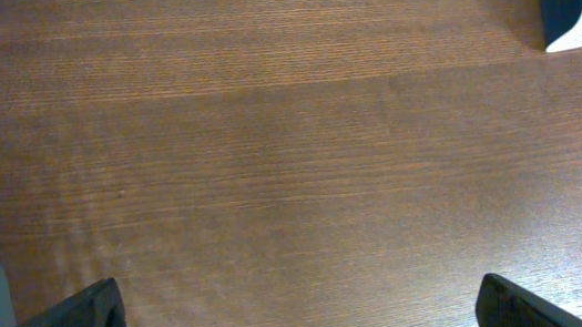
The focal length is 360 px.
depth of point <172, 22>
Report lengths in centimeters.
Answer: 32.3
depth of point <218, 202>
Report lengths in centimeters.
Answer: 32.1
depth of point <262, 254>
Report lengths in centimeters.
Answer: 32.1
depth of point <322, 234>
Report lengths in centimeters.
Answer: 32.3
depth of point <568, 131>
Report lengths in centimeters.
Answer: 33.3
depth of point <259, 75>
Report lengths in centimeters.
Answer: 32.4
